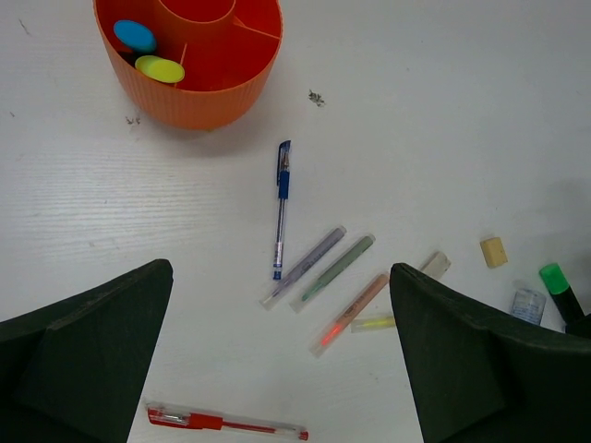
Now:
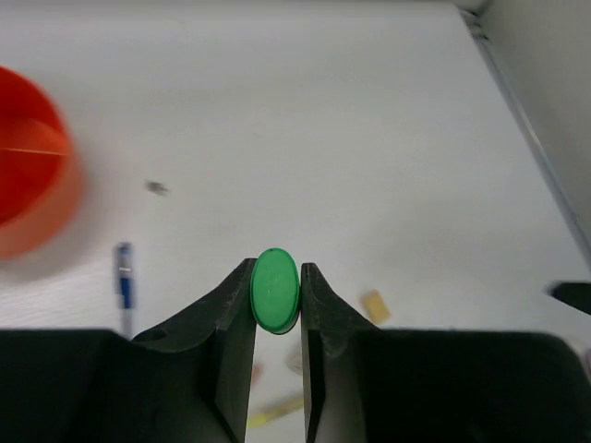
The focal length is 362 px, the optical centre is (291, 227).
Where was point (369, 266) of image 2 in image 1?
[495, 213]
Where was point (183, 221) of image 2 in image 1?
[336, 134]
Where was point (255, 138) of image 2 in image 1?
[406, 71]
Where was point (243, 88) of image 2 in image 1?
[400, 21]
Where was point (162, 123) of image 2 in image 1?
[326, 40]
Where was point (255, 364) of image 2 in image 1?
[383, 275]
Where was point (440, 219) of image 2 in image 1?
[569, 185]
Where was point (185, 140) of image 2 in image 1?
[344, 60]
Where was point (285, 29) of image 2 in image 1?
out of view
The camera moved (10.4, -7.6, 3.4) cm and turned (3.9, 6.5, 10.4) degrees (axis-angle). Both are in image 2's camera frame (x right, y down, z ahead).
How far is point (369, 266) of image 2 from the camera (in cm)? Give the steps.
In image 1: (495, 213)
Lens distortion: small
With the camera's turn undone = (495, 213) rotated by (-3.9, -6.5, -10.4) degrees = (440, 207)
Disparity in x = 440 - 369 = 71 px
Pixels from centre = 440 - 291 = 149 px
Depth = (focal length * move right - pixels from centre * move ahead) / disparity = (362 * 10.4 - 149 * 3.4) / 71 = (3764.8 - 506.6) / 71 = 3258.2 / 71 = 45.9 cm
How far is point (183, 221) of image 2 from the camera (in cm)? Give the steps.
In image 1: (336, 134)
Lens distortion: small
With the camera's turn undone = (336, 134) rotated by (-3.9, -6.5, -10.4) degrees = (280, 157)
Disparity in x = 280 - 183 = 97 px
Pixels from centre = 280 - 291 = -11 px
Depth = (focal length * move right - pixels from centre * move ahead) / disparity = (362 * 10.4 - (-11) * 3.4) / 97 = (3764.8 - (-37.4)) / 97 = 3802.2 / 97 = 39.2 cm
